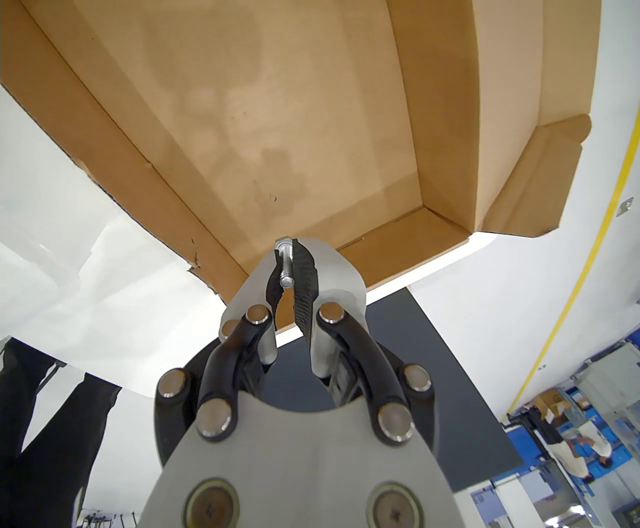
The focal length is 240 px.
**At what distance from the camera does the surface at (54, 195) appear? Answer in millimetres. Digits only.**
183

**If I'm looking through this camera, how far away is the small silver threaded bolt at (287, 269)? Answer in millimetres. Digits only.**
125

**Which object lies further away from the lens, the surface at (286, 108) or the surface at (109, 148)?**
surface at (286, 108)

**Depth reading at the surface at (138, 22)? Answer in millimetres. Digits only.**
134

**What distance is there between the small silver threaded bolt at (287, 269) and the surface at (461, 262)? Answer in millimetres. Digits only.**
1599

